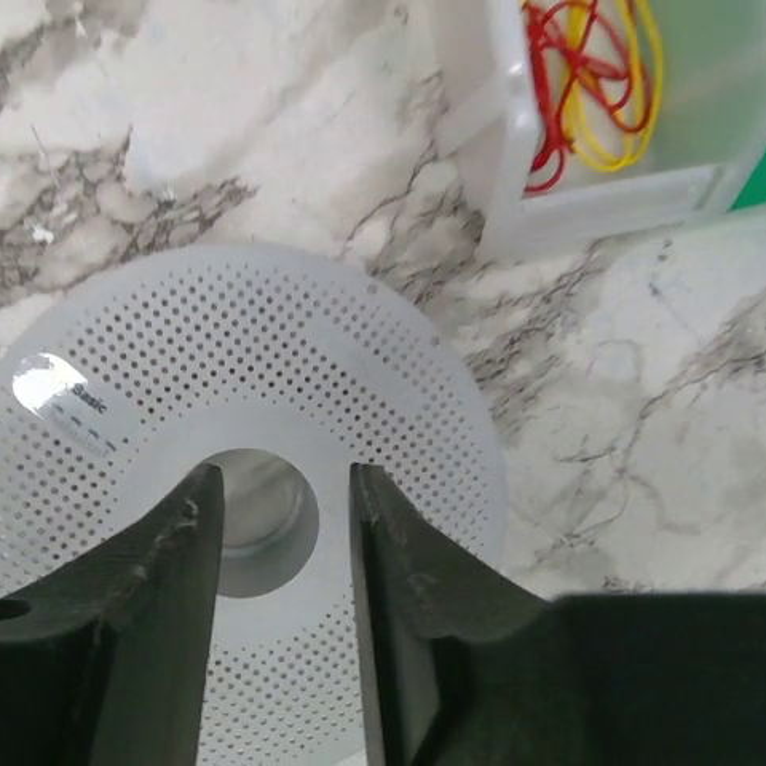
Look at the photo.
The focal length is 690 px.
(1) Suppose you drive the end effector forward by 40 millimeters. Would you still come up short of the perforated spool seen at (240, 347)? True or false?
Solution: True.
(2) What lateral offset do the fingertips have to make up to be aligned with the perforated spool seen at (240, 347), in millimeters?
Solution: left: 21
